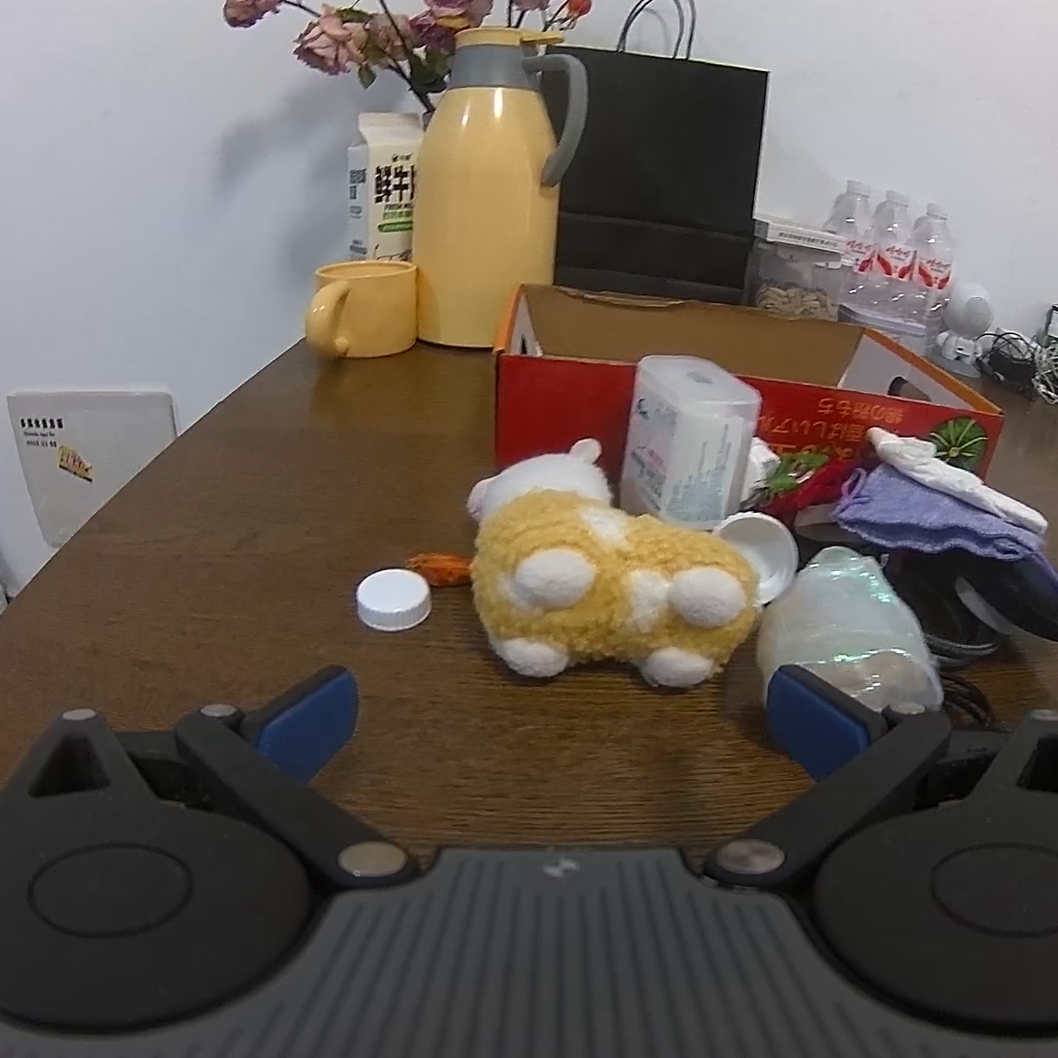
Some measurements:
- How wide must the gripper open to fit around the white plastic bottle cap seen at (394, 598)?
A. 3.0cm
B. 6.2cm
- A.
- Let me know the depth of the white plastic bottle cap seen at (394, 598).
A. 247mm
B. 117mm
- A.
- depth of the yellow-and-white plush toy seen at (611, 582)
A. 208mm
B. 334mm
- A.
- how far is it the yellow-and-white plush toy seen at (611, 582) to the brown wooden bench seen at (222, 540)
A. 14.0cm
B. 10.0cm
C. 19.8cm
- C.
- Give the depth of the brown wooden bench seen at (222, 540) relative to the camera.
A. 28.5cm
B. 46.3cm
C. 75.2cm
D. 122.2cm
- A.
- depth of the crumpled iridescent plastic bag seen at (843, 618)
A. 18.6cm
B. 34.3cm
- A.
